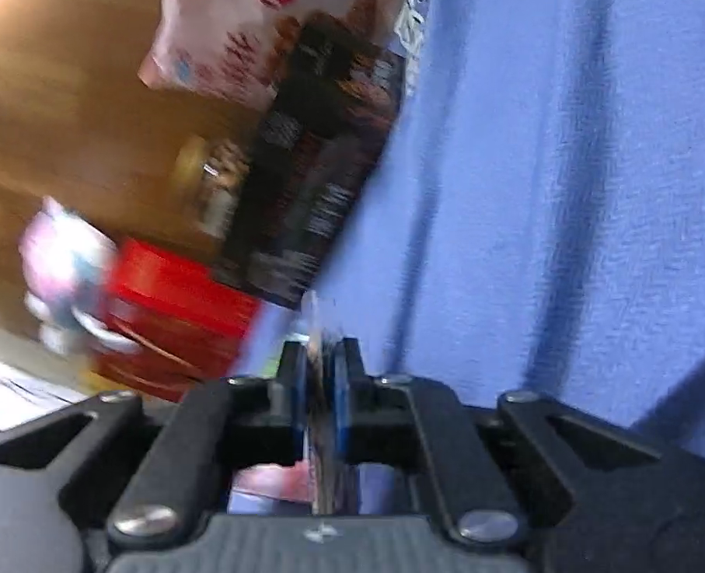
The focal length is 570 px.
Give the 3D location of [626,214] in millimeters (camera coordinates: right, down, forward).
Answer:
(65, -15, 125)

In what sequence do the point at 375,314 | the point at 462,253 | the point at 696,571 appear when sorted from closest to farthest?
1. the point at 696,571
2. the point at 462,253
3. the point at 375,314

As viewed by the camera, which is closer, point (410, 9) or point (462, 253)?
point (462, 253)

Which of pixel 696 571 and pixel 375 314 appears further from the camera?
pixel 375 314

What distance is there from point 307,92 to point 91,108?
0.405m

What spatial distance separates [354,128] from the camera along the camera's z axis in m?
0.349

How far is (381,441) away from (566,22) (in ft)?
0.472

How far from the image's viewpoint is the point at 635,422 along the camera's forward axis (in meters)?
0.106

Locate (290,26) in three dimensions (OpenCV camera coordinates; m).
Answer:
(-0.052, -0.223, 0.460)

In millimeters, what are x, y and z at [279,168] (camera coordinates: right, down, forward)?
(-49, -78, 377)

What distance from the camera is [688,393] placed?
9.4cm

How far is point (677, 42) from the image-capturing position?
114 millimetres

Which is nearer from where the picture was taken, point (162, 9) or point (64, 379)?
point (162, 9)

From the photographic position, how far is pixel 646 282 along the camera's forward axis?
0.372ft

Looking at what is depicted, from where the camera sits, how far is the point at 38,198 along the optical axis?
0.715 metres

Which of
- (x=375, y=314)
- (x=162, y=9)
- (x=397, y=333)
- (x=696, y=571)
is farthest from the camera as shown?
(x=162, y=9)

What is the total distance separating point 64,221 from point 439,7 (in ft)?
1.998

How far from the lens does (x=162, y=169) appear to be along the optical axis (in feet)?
2.216

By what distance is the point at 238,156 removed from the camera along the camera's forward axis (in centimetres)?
60.5

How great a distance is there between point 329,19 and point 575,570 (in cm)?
47.5

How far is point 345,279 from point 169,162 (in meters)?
0.402

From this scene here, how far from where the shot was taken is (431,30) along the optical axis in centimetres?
26.4

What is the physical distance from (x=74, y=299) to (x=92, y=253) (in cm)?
6.9
